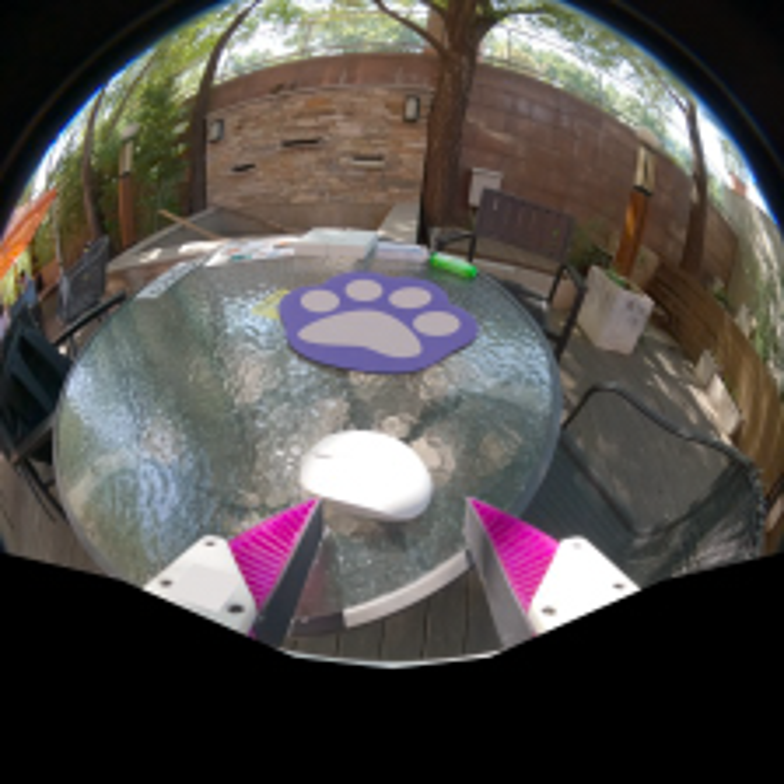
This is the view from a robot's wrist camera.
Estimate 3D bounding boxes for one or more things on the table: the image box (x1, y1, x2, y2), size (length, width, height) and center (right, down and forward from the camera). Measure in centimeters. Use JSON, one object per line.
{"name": "white computer mouse", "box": [301, 430, 434, 522], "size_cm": [9.2, 5.8, 3.0], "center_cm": [-1.7, 6.3, 21.4]}

